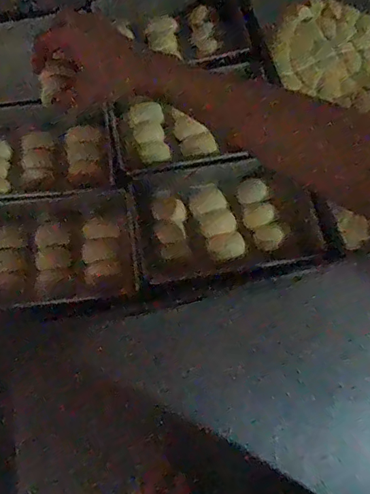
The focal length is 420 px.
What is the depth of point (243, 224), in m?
0.489
